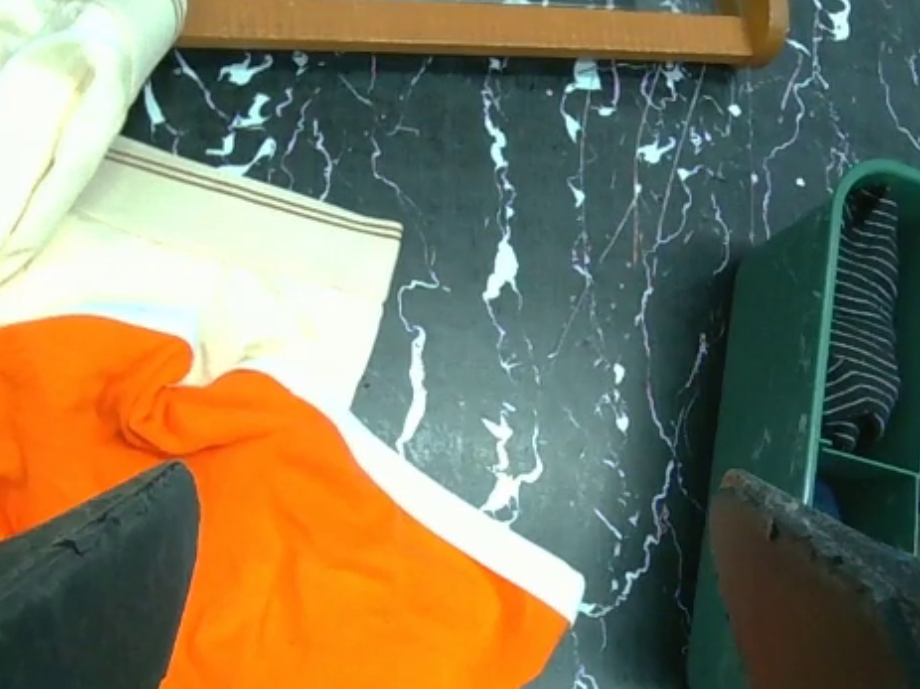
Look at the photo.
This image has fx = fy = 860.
Question: Does the bright orange cloth garment at pixel (378, 614) appear on the left or right relative to the tool tip? Tell me briefly.
Answer: From what I can see, left.

Question: What depth does the camera see the bright orange cloth garment at pixel (378, 614) at? Report lengths in centimeters. Tell me briefly.
Answer: The depth is 31.1 cm.

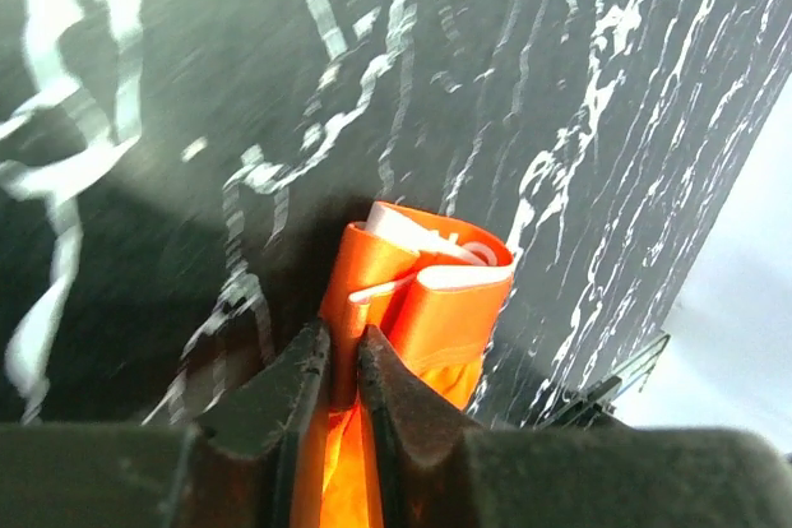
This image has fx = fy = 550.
Question: Does the bright orange cloth garment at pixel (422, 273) appear on the left or right relative to the tool tip? Tell me briefly.
Answer: From what I can see, right.

Question: What depth does the camera see the bright orange cloth garment at? Report lengths in centimeters. Tell me briefly.
Answer: The depth is 14.8 cm.

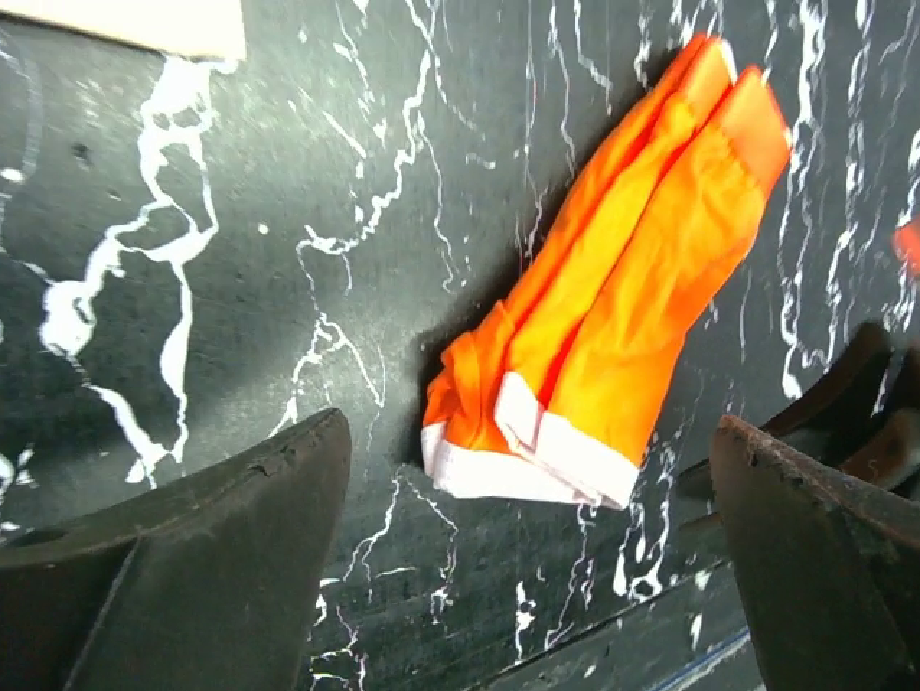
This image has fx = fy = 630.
Question: What depth does the camera see the bright orange cloth garment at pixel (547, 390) at? Report lengths in centimeters. Tell me briefly.
Answer: The depth is 24.1 cm.

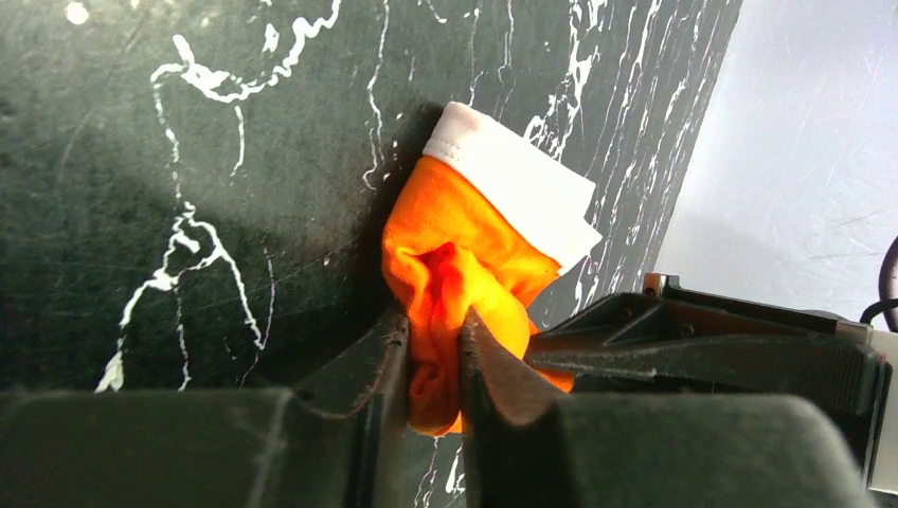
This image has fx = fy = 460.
Question: What depth does the camera see the cloth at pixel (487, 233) at? Report lengths in centimeters. Tell me briefly.
Answer: The depth is 14.0 cm.

